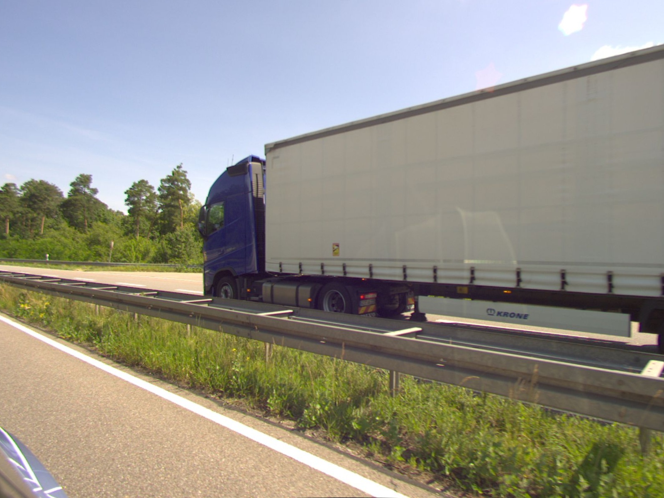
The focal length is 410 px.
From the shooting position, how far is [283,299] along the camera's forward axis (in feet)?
30.8

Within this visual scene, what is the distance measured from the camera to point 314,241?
985 centimetres

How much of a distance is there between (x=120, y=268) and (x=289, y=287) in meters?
37.2

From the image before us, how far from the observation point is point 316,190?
33.0 ft

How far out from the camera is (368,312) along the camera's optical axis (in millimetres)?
7844

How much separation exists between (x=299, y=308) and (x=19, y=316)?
266 inches

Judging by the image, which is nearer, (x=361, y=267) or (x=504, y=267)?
(x=504, y=267)

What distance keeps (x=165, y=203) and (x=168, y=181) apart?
16.4ft

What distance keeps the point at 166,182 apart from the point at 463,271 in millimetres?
78567

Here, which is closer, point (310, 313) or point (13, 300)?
point (310, 313)

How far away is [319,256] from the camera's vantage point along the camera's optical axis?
33.9 ft

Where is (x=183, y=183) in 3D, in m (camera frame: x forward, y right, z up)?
(76.88, -27.15, 11.62)

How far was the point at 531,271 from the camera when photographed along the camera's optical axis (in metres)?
5.84

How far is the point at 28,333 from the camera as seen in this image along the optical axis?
8939mm

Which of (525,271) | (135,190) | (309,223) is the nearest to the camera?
(525,271)

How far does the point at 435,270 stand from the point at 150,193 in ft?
273

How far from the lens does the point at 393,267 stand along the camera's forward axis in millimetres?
7397

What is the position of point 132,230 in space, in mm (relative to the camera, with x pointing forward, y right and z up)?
(81338, -38324, 3507)

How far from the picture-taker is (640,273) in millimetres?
5005

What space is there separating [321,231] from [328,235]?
233 millimetres

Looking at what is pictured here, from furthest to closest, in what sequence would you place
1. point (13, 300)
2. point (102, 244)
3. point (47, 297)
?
1. point (102, 244)
2. point (13, 300)
3. point (47, 297)

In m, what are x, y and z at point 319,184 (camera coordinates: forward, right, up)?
(8.65, -0.24, 1.32)
